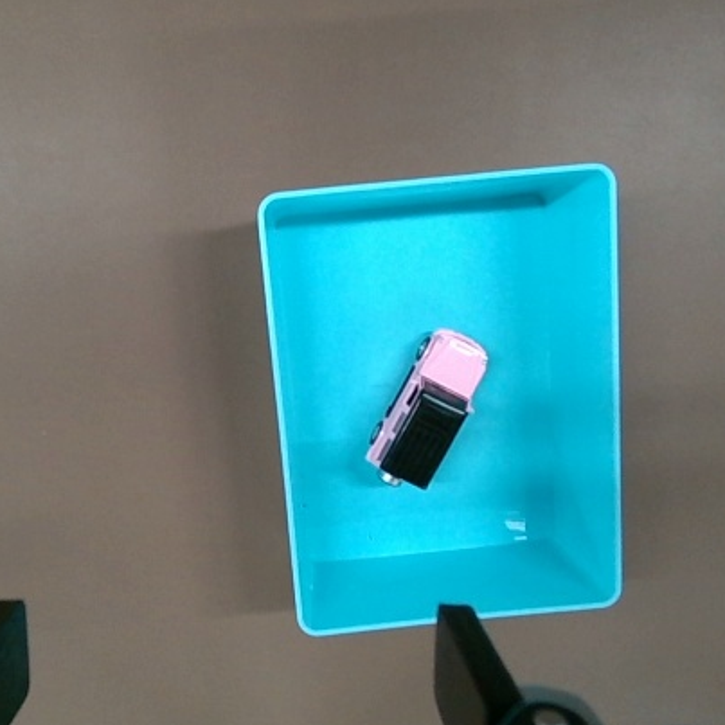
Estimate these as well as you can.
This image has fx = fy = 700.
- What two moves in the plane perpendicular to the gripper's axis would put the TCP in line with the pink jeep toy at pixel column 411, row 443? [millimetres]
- right 113 mm, down 44 mm
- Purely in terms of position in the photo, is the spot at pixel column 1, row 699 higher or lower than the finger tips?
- lower
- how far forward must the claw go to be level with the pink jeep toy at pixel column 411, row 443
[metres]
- 0.377 m
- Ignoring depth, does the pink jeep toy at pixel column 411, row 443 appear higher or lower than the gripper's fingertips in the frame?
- higher
